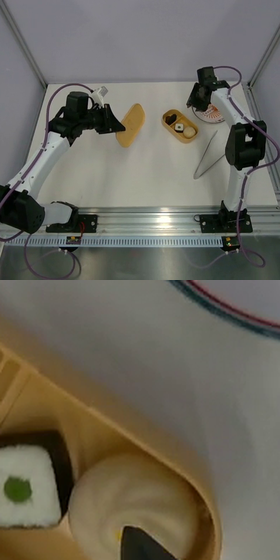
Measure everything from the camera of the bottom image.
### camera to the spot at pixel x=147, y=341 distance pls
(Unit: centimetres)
25.9 cm.

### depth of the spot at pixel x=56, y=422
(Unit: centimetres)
26.8 cm.

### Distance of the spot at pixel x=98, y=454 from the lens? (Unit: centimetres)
26.9 cm.

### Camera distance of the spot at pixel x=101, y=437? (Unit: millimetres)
267 mm.

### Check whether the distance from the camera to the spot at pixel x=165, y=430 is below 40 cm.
Yes.

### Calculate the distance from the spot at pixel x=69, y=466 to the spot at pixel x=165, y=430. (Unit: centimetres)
4.9 cm.

